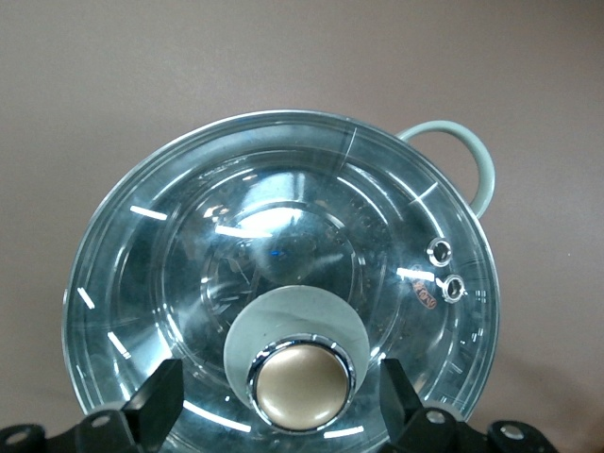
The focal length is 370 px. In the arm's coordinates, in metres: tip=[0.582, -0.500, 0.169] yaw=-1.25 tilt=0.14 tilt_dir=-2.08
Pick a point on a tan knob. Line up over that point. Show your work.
Tan knob: pixel (303, 382)
Where the gripper would land: (281, 368)
Error right in the image ≈ 0.009 m
Error up in the image ≈ 0.007 m (as if seen from straight overhead; perspective puts the point's pixel below the landing spot)
Image right, in the arm's axes = (cos(yaw), sin(yaw)) = (cos(-1.25), sin(-1.25)) = (0.315, -0.949)
Image up, in the arm's axes = (-sin(yaw), cos(yaw)) = (0.949, 0.315)
Move = error right * image right + error up * image up = 0.009 * (0.315, -0.949) + 0.007 * (0.949, 0.315) = (0.009, -0.006) m
New position = tip + move = (0.582, -0.500) + (0.009, -0.006) = (0.591, -0.506) m
Distance to move = sqrt(0.009^2 + (-0.006)^2) = 0.011 m
Lined up before moving (within 0.02 m)? 0.011 < 0.02, so yes
